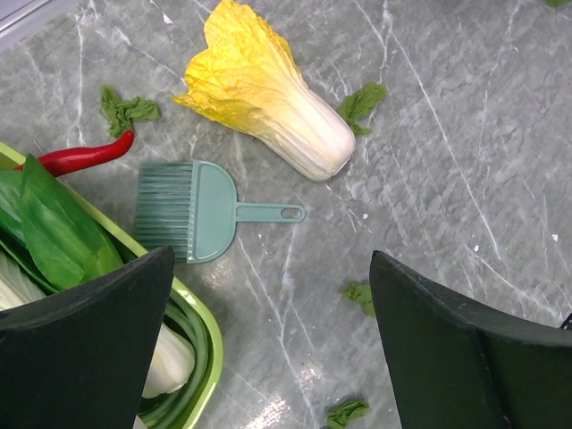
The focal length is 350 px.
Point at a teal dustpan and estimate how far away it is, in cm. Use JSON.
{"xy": [189, 212], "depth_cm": 40.1}
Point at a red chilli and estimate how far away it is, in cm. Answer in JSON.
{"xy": [64, 161], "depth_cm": 29.9}
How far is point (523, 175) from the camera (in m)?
0.448
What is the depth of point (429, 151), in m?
0.444
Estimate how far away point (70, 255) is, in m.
0.271
